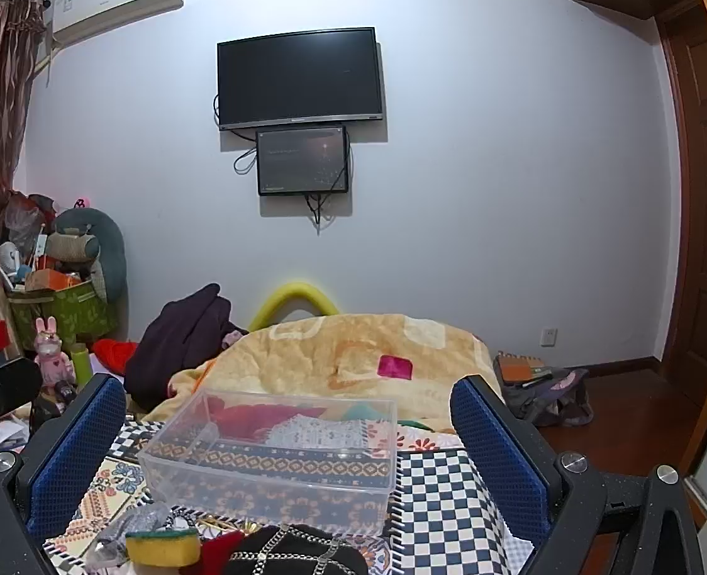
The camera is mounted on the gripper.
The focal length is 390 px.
Question: need distance pixel 1,84 to pixel 214,222
(Unit: feet)
Answer: 5.1 ft

Question: need distance pixel 229,231 to pixel 485,209
(Unit: feet)
Answer: 3.9 ft

Question: need distance pixel 437,221 to pixel 324,212
(Unit: feet)
Answer: 1.7 ft

Question: What depth would a depth sensor at the camera report for pixel 560,121, in feet?
Answer: 5.1 ft

Question: Report the depth value at pixel 324,212. (Unit: feet)
Answer: 5.6 ft

Question: For this image, is pixel 485,209 less than 2 ft away from the camera? Yes or no?
Answer: no

Question: What depth does the camera see pixel 214,222 at, in feet?
Answer: 5.6 ft

Question: I need to know if pixel 229,231 is closer than 12 ft to the camera. Yes or no?
Answer: yes

